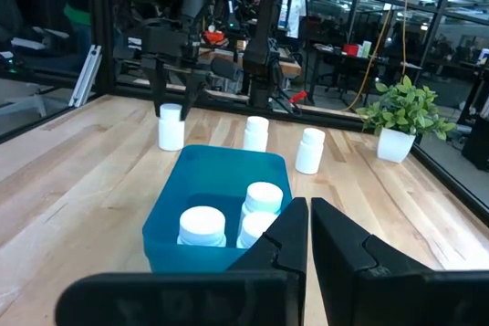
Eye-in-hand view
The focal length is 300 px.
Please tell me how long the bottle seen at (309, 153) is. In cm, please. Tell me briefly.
Around 7.4 centimeters long.
